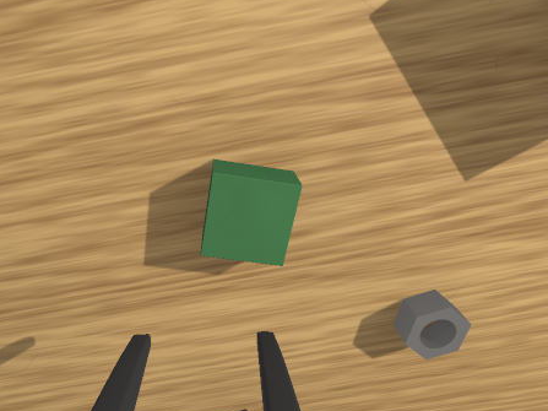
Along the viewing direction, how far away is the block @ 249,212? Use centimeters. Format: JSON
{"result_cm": 18}
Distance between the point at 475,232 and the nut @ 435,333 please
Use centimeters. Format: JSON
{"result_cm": 6}
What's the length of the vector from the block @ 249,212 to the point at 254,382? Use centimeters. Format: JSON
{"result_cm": 13}
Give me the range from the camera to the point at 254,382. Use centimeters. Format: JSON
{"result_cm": 24}
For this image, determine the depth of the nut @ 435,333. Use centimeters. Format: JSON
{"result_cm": 24}
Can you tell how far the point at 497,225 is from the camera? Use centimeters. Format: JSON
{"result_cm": 22}
